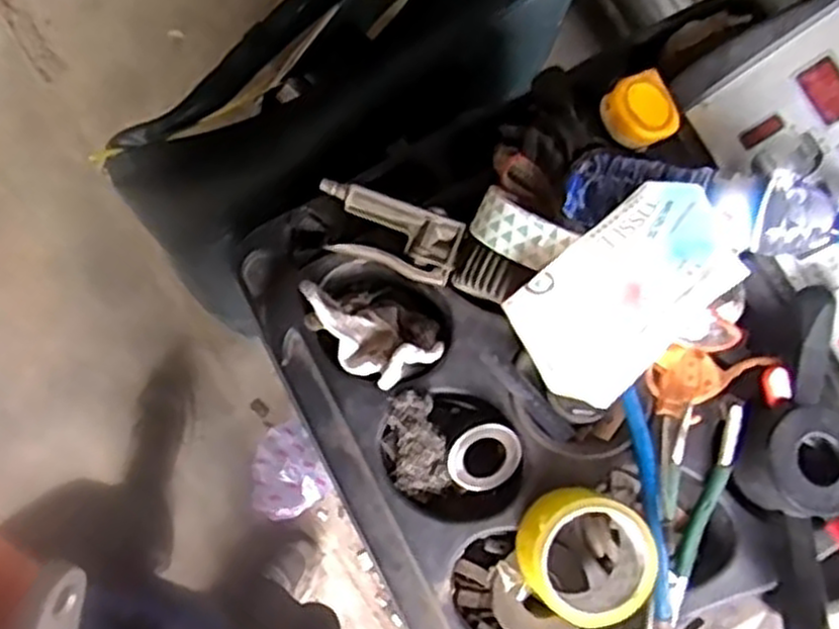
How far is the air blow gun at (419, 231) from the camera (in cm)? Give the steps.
Edges: (319, 187), (463, 239)
Real size ≈ 12.4 cm
Size in the image = √((463 - 319)² + (239 - 187)²) = 153 px
Focal length ≈ 790 px
Distance = focal length · real size / size in the image = 790 · 12.4 / 153 = 64.0 cm
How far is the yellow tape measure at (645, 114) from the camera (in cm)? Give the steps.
Edges: (605, 128), (672, 96)
Real size ≈ 6.2 cm
Size in the image = √((672 - 605)² + (128 - 96)²) = 74 px
Distance = focal length · real size / size in the image = 790 · 6.2 / 74 = 66.2 cm
